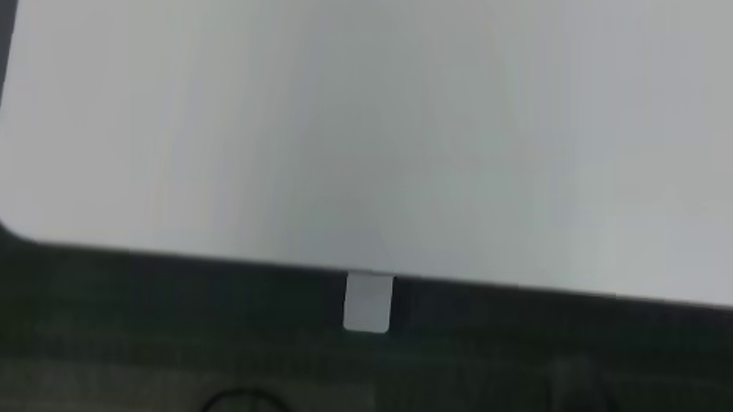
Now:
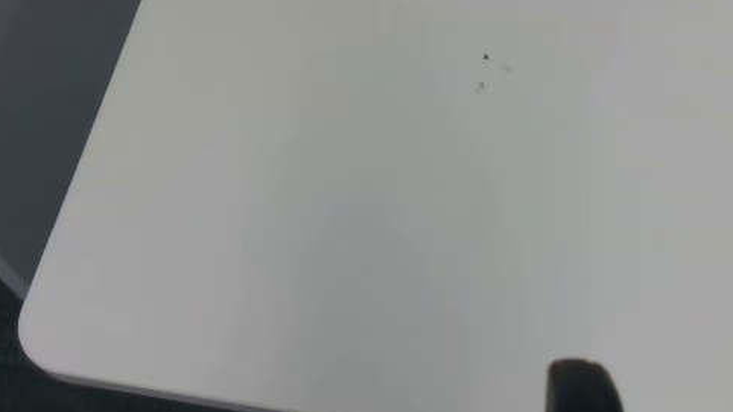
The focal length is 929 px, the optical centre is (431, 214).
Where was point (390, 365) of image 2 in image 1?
[380, 208]
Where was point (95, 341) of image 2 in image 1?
[69, 205]
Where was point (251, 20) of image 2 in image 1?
out of view
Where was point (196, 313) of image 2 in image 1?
[171, 168]
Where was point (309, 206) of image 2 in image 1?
[276, 37]
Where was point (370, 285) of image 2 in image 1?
[351, 122]
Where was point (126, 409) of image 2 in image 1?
hidden
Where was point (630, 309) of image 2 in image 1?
[632, 127]
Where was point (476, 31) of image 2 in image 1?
out of view
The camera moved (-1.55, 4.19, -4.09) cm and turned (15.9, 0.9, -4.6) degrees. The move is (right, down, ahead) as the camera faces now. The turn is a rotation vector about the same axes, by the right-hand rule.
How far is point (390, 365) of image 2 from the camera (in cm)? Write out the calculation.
Same point in image 1: (380, 208)
Lens distortion: small
Corrected for the turn = (380, 208) rotated by (-15.9, -0.9, 4.6) degrees = (353, 467)
Parallax in y = 467 - 365 = 102 px
Pixels from centre = 467 - 214 = 253 px
Depth = (focal length * move down - pixels from centre * move ahead) / parallax = (929 * 4.19 - 253 * (-4.09)) / 102 = (3892.51 - (-1034.77)) / 102 = 4927.28 / 102 = 48.3 cm
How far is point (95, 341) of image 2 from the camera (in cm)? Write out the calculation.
Same point in image 1: (69, 205)
Lens distortion: small
Corrected for the turn = (69, 205) rotated by (-15.9, -0.9, 4.6) degrees = (31, 438)
Parallax in y = 438 - 341 = 97 px
Pixels from centre = 438 - 214 = 224 px
Depth = (focal length * move down - pixels from centre * move ahead) / parallax = (929 * 4.19 - 224 * (-4.09)) / 97 = (3892.51 - (-916.16)) / 97 = 4808.67 / 97 = 49.6 cm
